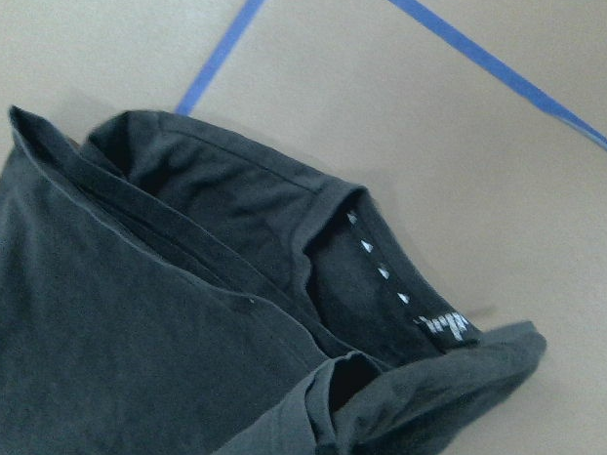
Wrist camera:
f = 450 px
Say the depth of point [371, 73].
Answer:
It's about 29.3 cm away.
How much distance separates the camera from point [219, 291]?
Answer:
About 29.7 cm.
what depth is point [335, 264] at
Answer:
Depth: 29.0 cm.
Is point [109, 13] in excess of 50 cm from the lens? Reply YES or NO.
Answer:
NO
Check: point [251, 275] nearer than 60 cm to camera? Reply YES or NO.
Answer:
YES
